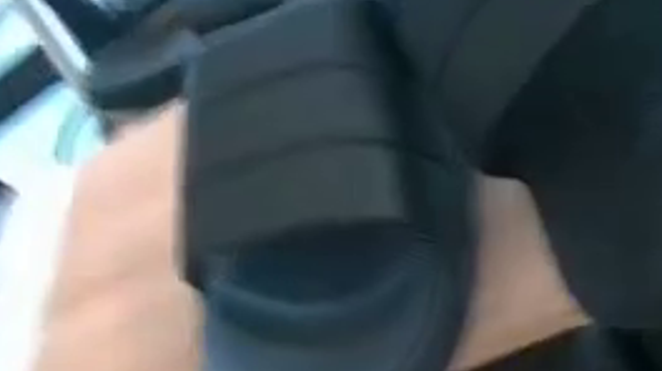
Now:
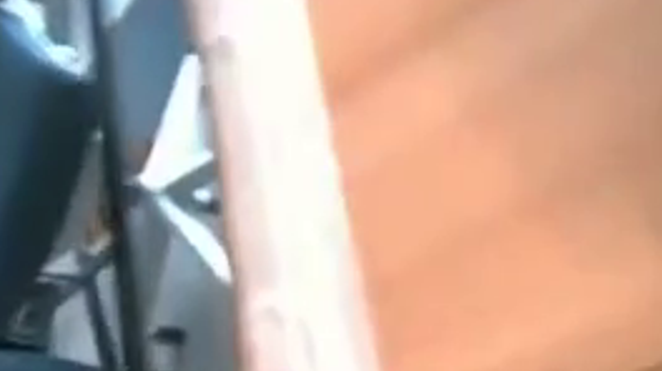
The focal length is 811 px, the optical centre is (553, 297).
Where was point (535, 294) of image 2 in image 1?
out of view
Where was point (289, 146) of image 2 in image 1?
[4, 336]
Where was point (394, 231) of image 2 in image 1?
out of view
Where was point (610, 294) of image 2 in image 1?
out of view
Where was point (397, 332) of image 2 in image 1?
out of view
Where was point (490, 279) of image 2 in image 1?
out of view
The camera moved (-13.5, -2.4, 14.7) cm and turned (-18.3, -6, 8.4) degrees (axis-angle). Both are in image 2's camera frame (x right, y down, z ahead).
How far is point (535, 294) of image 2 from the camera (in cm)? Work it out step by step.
Match in image 1: out of view, so can't triangulate
Estimated depth ≈ 17.6 cm
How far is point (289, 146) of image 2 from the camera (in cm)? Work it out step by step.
Match in image 1: (4, 336)
Lens distortion: small
Corrected for the turn = (4, 336) rotated by (18.3, 6, -8.4) degrees = (103, 150)
Parallax in x = 103 − 289 = -186 px
Pixels from centre = 103 − 553 = -450 px
Depth = (focal length × move right − pixels from centre × move ahead) ÷ parallax = (811 × (-13.5) − (-450) × 14.7) ÷ (-186) = (-10948.5 − (-6615)) ÷ (-186) = -4333.5 ÷ (-186) = 23.3 cm
